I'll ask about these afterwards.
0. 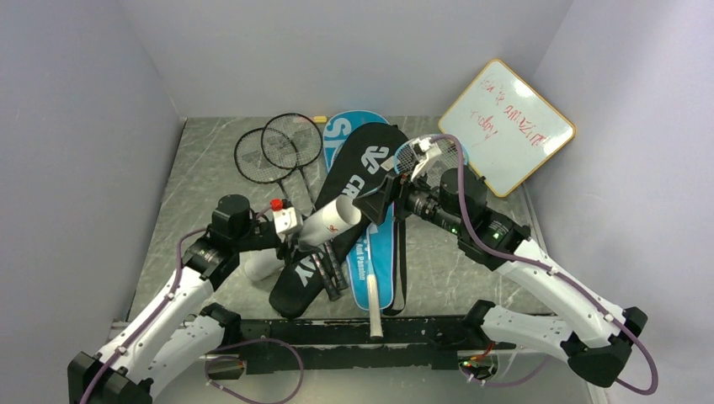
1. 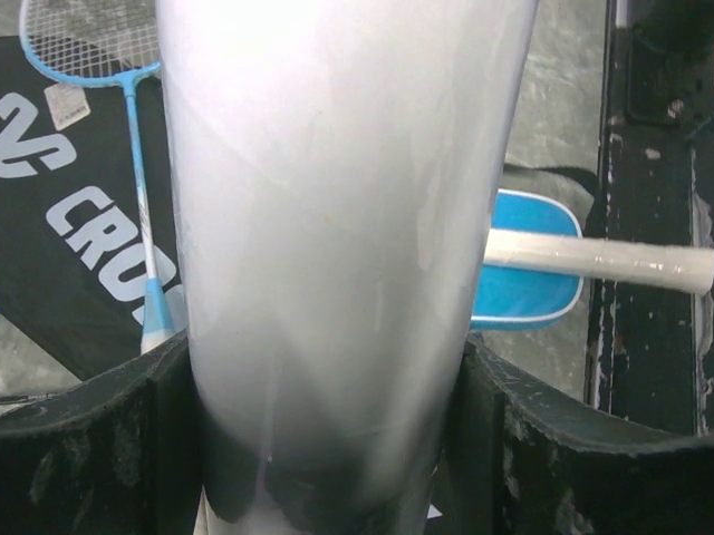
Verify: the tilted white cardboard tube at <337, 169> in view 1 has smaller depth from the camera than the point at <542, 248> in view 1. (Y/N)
Y
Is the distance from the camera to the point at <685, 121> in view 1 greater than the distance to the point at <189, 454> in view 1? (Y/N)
Y
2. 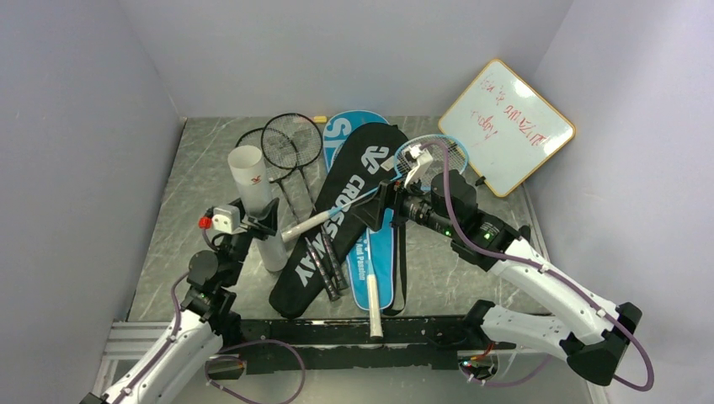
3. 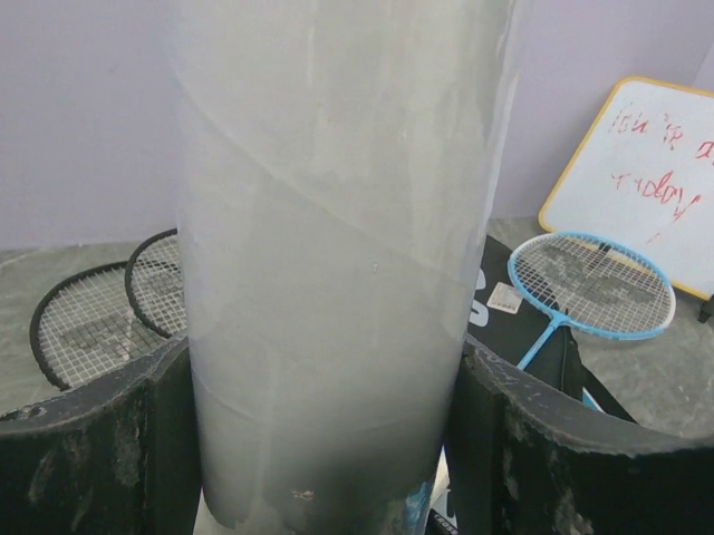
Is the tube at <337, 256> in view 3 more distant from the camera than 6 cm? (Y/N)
Y
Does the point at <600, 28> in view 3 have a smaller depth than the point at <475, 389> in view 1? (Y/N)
N
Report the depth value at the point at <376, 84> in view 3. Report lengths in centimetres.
6.3 cm
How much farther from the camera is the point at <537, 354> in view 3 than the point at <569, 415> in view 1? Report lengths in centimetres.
41.6 cm
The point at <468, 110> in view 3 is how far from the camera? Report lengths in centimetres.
6.9 cm
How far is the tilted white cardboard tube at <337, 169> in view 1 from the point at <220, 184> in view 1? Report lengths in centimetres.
1.9 cm
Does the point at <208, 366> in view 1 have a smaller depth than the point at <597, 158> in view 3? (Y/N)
Y
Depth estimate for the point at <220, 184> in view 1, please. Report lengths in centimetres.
7.2 cm
